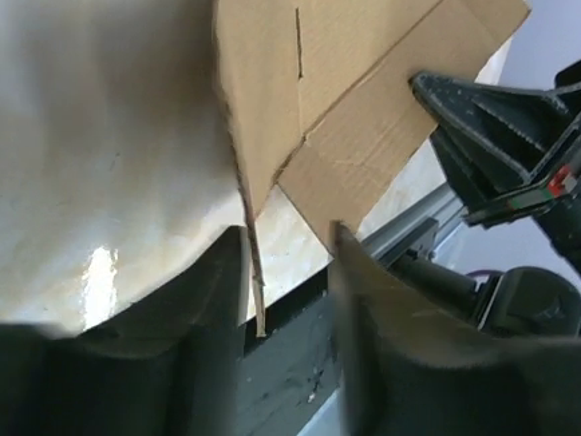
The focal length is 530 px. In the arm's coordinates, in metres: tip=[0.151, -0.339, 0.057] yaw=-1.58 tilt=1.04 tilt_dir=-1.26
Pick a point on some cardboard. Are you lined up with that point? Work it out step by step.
Cardboard: at (343, 7)
Spot straight below the gripper: (167, 187)
Offset right in the image: about 0.109 m
Offset up in the image: about 0.031 m
Image right, in the arm's axes = (cos(yaw), sin(yaw)) = (cos(-1.58), sin(-1.58)) = (-0.009, -1.000)
Image up, in the arm's axes = (-sin(yaw), cos(yaw)) = (1.000, -0.009)
Move = offset right * image right + offset up * image up = 0.109 * (-0.009, -1.000) + 0.031 * (1.000, -0.009) = (0.030, -0.109) m
Target = tip + move = (0.151, -0.339) + (0.030, -0.109) = (0.181, -0.448) m
Distance to move = sqrt(0.030^2 + (-0.109)^2) = 0.113 m
Lined up (within 0.02 m)? 0.113 >= 0.02, so no
